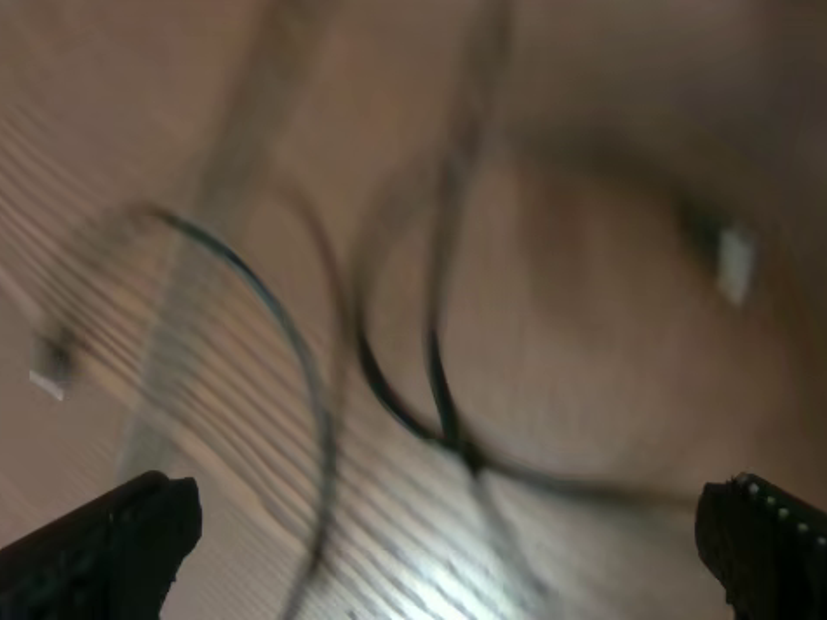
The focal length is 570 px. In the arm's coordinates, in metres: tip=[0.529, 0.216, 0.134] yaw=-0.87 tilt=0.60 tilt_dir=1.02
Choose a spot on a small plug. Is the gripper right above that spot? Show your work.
Small plug: at (54, 370)
Where the gripper would land: (519, 429)
Gap right in the picture ≈ -0.235 m
Gap up in the picture ≈ 0.022 m
Picture right, in the arm's axes = (cos(yaw), sin(yaw)) = (cos(-0.87), sin(-0.87)) = (0.645, -0.764)
Picture up, in the arm's axes = (-sin(yaw), cos(yaw)) = (0.764, 0.645)
Move = gap right · picture right + gap up · picture up = -0.235 · (0.645, -0.764) + 0.022 · (0.764, 0.645) = (-0.135, 0.194) m
Target = tip + move = (0.529, 0.216) + (-0.135, 0.194) = (0.394, 0.410) m
Distance to move = √((-0.135)² + 0.194²) = 0.236 m
Lined up (within 0.02 m)? 0.236 ≥ 0.02, so no
